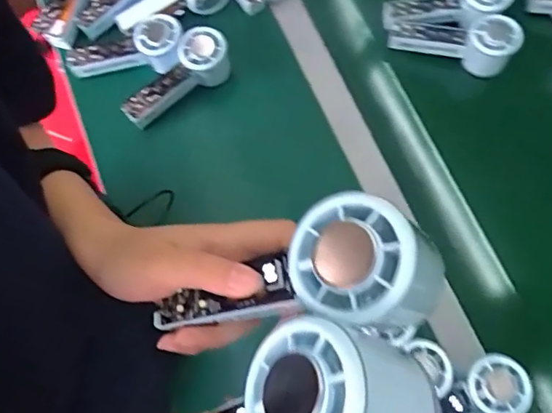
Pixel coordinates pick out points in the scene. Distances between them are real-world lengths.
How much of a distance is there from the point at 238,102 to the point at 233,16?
11.4 centimetres

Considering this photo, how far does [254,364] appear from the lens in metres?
0.221

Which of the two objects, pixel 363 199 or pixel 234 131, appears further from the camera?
pixel 234 131

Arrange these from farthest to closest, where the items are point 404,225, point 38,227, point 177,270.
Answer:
1. point 38,227
2. point 177,270
3. point 404,225

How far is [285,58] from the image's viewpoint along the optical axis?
0.688 m

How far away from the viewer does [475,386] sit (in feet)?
1.748

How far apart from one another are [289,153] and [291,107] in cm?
6.1

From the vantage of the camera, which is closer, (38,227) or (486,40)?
(38,227)

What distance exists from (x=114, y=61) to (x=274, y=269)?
50.1 centimetres

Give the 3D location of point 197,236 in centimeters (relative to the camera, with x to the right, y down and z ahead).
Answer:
(-4.3, 1.7, 28.7)

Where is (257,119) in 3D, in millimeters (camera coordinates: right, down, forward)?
(-25, -118, 709)

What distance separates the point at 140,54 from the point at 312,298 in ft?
1.685

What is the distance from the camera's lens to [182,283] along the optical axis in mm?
270

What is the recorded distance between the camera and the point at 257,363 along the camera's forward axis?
0.723ft

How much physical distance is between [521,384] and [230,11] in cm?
55.5

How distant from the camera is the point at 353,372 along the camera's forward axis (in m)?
0.189

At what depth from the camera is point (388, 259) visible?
0.222m

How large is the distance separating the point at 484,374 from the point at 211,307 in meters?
0.368

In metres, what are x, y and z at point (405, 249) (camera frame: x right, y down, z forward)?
(0.054, 0.018, 0.221)

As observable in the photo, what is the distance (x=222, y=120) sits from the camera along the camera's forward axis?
2.360 feet

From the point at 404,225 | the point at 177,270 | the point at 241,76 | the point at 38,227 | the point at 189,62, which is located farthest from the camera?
the point at 241,76

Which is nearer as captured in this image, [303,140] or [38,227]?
[38,227]

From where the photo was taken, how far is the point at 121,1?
67.5cm
